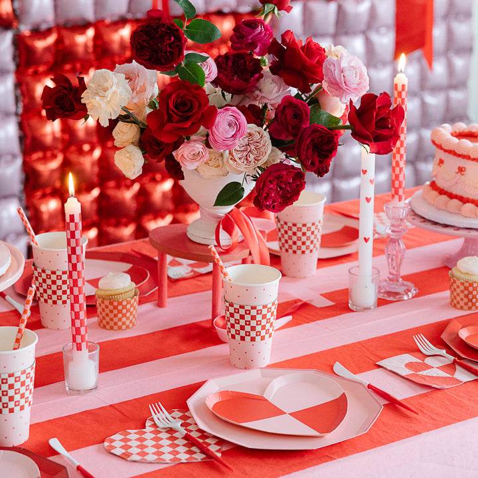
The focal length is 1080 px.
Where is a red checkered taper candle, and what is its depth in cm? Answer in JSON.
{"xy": [76, 272], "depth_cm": 157.5}
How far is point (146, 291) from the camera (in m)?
1.98
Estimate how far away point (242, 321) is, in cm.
165.4
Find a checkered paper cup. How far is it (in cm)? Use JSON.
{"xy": [251, 313], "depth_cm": 164.5}
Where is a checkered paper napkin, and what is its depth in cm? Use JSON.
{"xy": [162, 443], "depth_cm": 148.6}
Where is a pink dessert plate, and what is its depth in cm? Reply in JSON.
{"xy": [277, 441], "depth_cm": 148.1}
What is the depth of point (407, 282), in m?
2.01
